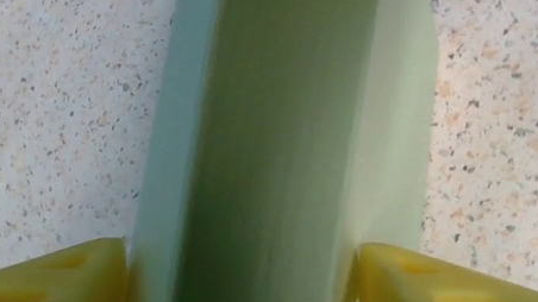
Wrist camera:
Query: Before approaching the paper box at column 295, row 108, how far must I move horizontally and vertically to be lined up?
Result: Shift 0.008 meters right and 0.037 meters up.
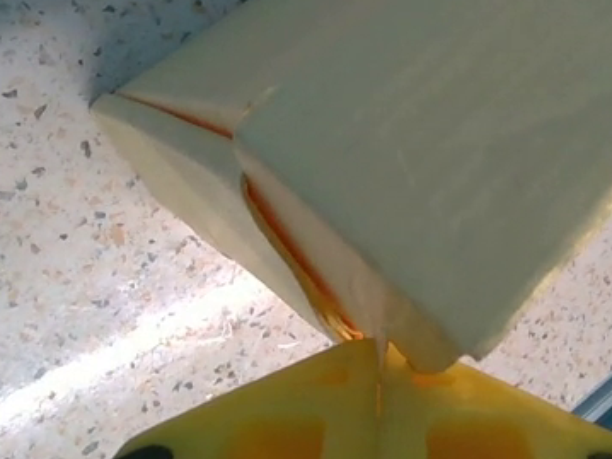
Query: Before approaching the box at column 507, row 67, how far must I move horizontally and vertically to be lined up?
Result: Shift 0.018 meters right and 0.039 meters up.
